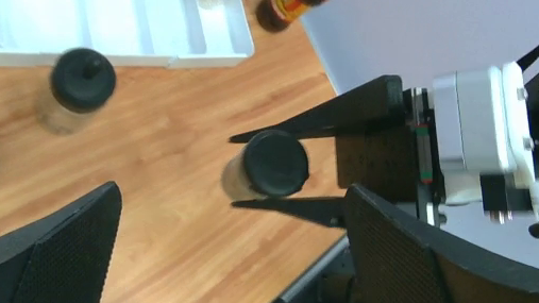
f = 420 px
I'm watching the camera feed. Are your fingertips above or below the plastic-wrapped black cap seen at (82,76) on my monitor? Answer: below
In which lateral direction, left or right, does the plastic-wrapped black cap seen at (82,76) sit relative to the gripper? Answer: left
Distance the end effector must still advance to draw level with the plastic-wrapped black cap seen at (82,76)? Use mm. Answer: 226 millimeters
